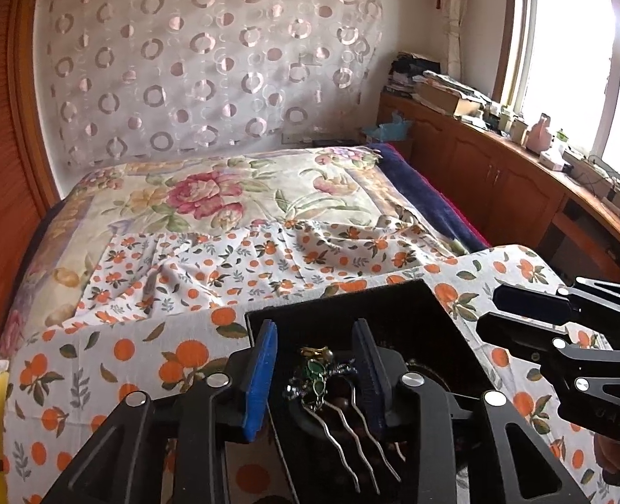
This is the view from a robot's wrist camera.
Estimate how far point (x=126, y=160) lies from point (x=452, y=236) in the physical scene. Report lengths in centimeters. about 193.5 centimeters
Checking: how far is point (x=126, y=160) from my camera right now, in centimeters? about 152.2 centimeters
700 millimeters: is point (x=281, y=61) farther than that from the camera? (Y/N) Y
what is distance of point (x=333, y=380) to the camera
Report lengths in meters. about 0.162 meters
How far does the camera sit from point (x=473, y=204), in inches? about 52.2 inches
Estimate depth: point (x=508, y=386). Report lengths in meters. about 0.175 meters
